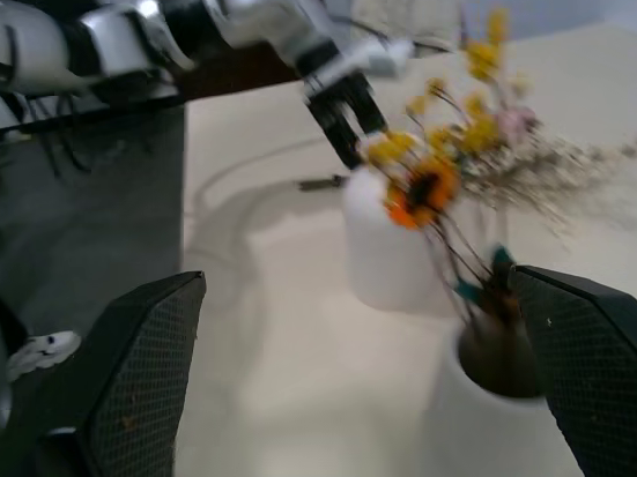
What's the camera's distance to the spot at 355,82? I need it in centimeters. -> 39.8 centimeters.
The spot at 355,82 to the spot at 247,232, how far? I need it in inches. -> 7.5 inches.
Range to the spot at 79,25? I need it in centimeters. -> 38.0 centimeters.
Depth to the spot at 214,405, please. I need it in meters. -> 0.337 meters.
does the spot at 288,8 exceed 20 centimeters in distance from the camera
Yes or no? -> Yes.
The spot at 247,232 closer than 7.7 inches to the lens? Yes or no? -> No.
